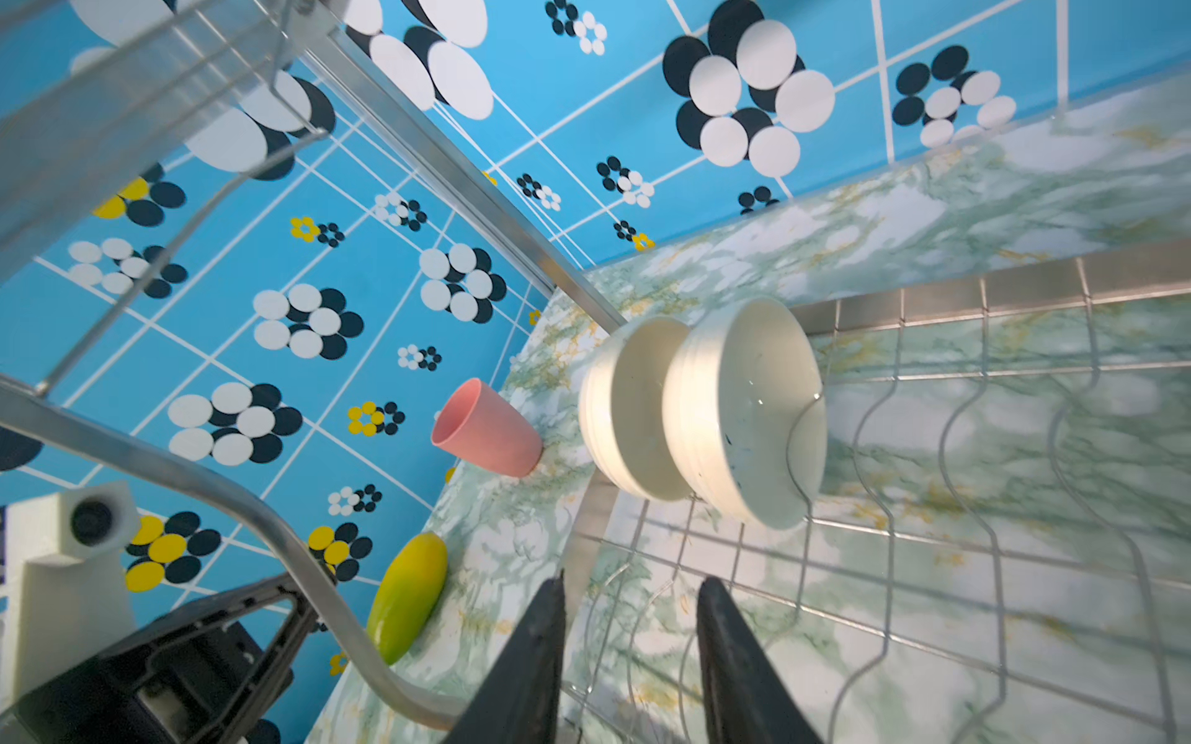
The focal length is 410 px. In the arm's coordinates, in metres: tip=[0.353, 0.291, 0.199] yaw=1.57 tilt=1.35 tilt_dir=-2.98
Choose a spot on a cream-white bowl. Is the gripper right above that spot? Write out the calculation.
Cream-white bowl: pixel (750, 478)
Going straight down, the gripper lands at: (857, 736)
Gap right in the picture ≈ 0.005 m (as if seen from straight overhead; perspective puts the point's pixel left of the landing spot)
Gap up in the picture ≈ 0.086 m
Picture right, in the arm's axes = (cos(yaw), sin(yaw)) = (cos(1.57), sin(1.57)) = (0.001, 1.000)
Picture up, in the arm's axes = (-sin(yaw), cos(yaw)) = (-1.000, 0.001)
Move = gap right · picture right + gap up · picture up = 0.005 · (0.001, 1.000) + 0.086 · (-1.000, 0.001) = (-0.086, 0.005) m
Goal = tip + move = (0.353, 0.291) + (-0.086, 0.005) = (0.267, 0.296) m
Length of the move = √((-0.086)² + 0.005²) = 0.086 m
Lined up (within 0.02 m)? 0.086 ≥ 0.02, so no
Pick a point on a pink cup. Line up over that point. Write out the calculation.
Pink cup: pixel (481, 429)
Going straight down, the gripper lands at: (857, 736)
Gap right in the picture ≈ -0.260 m
Gap up in the picture ≈ 0.246 m
Picture right, in the arm's axes = (cos(yaw), sin(yaw)) = (cos(1.57), sin(1.57)) = (0.001, 1.000)
Picture up, in the arm's axes = (-sin(yaw), cos(yaw)) = (-1.000, 0.001)
Move = gap right · picture right + gap up · picture up = -0.260 · (0.001, 1.000) + 0.246 · (-1.000, 0.001) = (-0.246, -0.260) m
Goal = tip + move = (0.353, 0.291) + (-0.246, -0.260) = (0.107, 0.031) m
Length of the move = √((-0.246)² + (-0.260)²) = 0.358 m
Already lined up (within 0.02 m)? 0.358 ≥ 0.02, so no
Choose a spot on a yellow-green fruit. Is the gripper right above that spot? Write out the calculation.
Yellow-green fruit: pixel (415, 577)
Going straight down, the gripper lands at: (857, 736)
Gap right in the picture ≈ -0.389 m
Gap up in the picture ≈ 0.151 m
Picture right, in the arm's axes = (cos(yaw), sin(yaw)) = (cos(1.57), sin(1.57)) = (0.001, 1.000)
Picture up, in the arm's axes = (-sin(yaw), cos(yaw)) = (-1.000, 0.001)
Move = gap right · picture right + gap up · picture up = -0.389 · (0.001, 1.000) + 0.151 · (-1.000, 0.001) = (-0.151, -0.389) m
Goal = tip + move = (0.353, 0.291) + (-0.151, -0.389) = (0.202, -0.098) m
Length of the move = √((-0.151)² + (-0.389)²) = 0.417 m
Lined up (within 0.02 m)? 0.417 ≥ 0.02, so no
